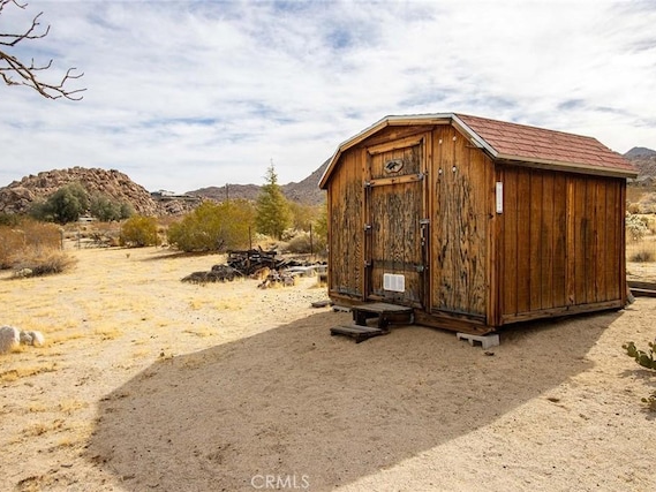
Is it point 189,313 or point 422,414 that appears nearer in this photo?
point 422,414

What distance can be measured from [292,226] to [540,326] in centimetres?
2597

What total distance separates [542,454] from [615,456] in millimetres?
516

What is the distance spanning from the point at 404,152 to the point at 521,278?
266 cm

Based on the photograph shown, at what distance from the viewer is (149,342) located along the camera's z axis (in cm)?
798

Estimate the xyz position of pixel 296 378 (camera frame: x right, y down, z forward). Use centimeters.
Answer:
(-38, 162, 570)

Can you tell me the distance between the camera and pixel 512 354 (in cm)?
574

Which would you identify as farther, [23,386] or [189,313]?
[189,313]

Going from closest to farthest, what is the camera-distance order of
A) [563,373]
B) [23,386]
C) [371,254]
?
[563,373] < [23,386] < [371,254]

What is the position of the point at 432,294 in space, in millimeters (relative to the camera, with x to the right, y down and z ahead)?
(1556, 718, 6874)

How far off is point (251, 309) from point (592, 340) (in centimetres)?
671

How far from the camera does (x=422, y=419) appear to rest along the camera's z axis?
4.31m

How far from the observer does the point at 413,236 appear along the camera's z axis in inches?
287

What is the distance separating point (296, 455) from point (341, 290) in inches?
204

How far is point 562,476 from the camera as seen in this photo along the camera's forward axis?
328 cm

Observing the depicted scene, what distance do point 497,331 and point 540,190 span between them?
2.07 m

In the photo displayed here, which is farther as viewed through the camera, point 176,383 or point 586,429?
point 176,383

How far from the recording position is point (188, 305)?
435 inches

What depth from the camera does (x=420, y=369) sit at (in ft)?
18.4

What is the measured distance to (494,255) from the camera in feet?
19.5

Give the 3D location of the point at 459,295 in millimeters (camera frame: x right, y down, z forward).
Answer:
(1829, 689, 6444)

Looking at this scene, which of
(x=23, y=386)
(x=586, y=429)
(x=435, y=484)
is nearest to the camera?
(x=435, y=484)

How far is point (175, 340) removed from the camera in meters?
8.07
